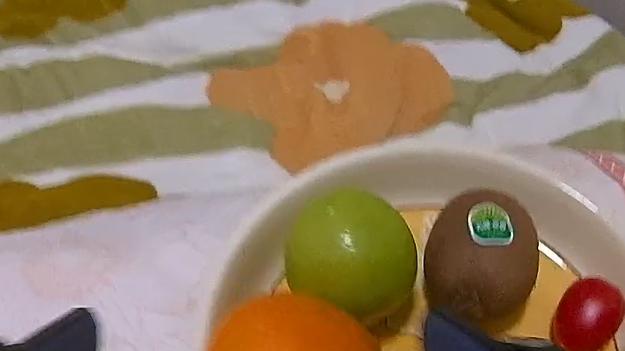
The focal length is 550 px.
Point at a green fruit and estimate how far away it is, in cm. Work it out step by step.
Pixel: (351, 255)
Edge pixels: (292, 225), (416, 278)
Span in the image = √((416 − 292)² + (278 − 225)²) = 135 px
True span ≈ 5.2 cm
Depth = focal length × true span / span in the image = 550 × 5.2 / 135 = 21.2 cm
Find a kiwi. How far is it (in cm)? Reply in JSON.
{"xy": [481, 261], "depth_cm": 19.6}
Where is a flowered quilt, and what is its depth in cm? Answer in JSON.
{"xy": [3, 83], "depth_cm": 64.8}
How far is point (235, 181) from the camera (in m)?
0.53
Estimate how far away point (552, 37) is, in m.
0.64
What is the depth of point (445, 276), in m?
0.20
